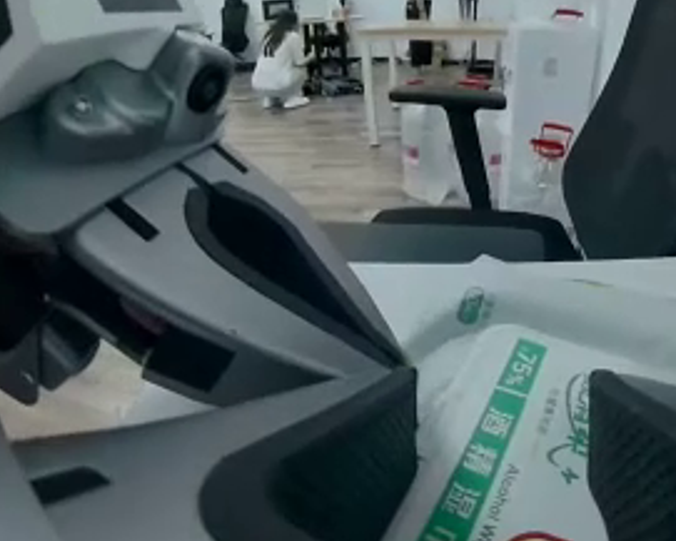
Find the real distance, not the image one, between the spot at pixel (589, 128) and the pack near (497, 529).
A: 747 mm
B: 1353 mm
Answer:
A
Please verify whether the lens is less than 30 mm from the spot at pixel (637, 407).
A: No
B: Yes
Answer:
A
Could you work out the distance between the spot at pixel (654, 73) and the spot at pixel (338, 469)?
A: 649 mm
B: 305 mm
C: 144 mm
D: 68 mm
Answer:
A
